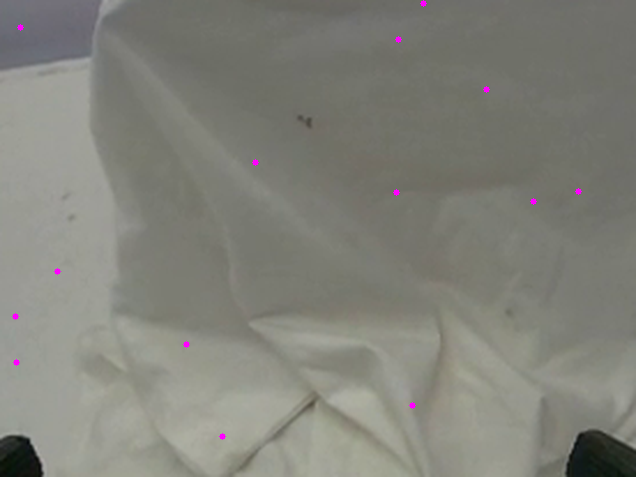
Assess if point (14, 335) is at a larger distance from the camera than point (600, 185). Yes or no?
yes
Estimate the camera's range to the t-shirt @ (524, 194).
~45.7 cm
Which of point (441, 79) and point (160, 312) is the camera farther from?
point (160, 312)
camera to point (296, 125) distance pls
~41.2 cm
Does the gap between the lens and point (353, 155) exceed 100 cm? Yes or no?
no
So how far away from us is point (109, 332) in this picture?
~58.7 cm
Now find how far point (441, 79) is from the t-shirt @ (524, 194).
~8.9 cm
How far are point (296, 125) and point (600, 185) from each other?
~15.7 cm
